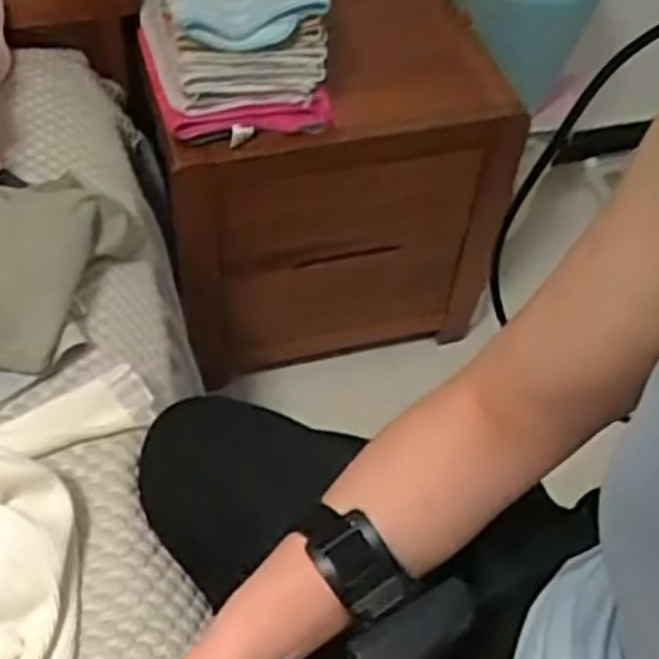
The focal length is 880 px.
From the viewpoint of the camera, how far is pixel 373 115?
3.866 feet

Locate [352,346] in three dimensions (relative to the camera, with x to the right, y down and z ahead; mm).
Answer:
(39, 29, 1525)

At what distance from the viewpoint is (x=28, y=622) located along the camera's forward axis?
2.061 feet

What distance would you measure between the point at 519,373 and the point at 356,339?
109.7cm

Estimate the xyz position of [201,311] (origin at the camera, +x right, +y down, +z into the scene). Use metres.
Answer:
(-0.192, -0.028, 1.323)

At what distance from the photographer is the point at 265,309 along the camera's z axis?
137.3cm

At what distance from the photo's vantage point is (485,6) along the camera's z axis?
1.44 m

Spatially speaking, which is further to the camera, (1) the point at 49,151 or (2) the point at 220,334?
(2) the point at 220,334

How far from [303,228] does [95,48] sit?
0.44 meters

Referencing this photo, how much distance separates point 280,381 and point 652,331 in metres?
1.18

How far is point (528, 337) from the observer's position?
1.374 ft

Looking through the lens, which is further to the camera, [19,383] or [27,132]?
[27,132]

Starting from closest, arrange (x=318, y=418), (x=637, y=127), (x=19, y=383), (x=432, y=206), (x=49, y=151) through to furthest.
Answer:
(x=19, y=383)
(x=49, y=151)
(x=432, y=206)
(x=318, y=418)
(x=637, y=127)

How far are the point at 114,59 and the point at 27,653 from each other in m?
1.03

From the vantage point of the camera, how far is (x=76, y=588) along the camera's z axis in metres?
0.65

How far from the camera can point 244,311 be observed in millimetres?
1362

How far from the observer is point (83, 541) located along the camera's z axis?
699mm

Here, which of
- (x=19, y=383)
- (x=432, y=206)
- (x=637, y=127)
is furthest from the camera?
(x=637, y=127)

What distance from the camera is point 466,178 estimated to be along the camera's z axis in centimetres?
130.0

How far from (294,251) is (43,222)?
47.5 cm

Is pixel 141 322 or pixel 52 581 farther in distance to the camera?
pixel 141 322

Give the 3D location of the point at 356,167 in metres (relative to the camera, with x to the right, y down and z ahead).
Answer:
(0.037, -0.220, 1.206)

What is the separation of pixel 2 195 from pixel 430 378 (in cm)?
89.9
